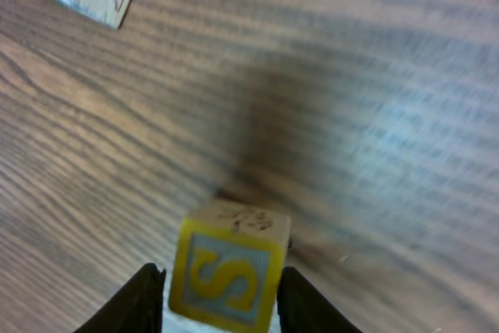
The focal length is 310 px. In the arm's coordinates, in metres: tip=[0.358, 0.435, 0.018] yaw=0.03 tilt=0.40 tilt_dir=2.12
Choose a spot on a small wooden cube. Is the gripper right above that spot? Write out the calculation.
Small wooden cube: at (234, 235)
Going straight down, the gripper lands at: (226, 281)
Offset right in the picture ≈ 0.005 m
Offset up in the picture ≈ 0.018 m
Picture right, in the arm's axes = (cos(yaw), sin(yaw)) = (cos(0.03), sin(0.03)) = (1.000, 0.030)
Picture up, in the arm's axes = (-sin(yaw), cos(yaw)) = (-0.030, 1.000)
Move = offset right × picture right + offset up × picture up = 0.005 × (1.000, 0.030) + 0.018 × (-0.030, 1.000) = (0.004, 0.018) m
New position = tip + move = (0.358, 0.435) + (0.004, 0.018) = (0.362, 0.453) m
Distance to move = √(0.004² + 0.018²) = 0.018 m
Lined up (within 0.02 m)? 0.018 < 0.02, so yes
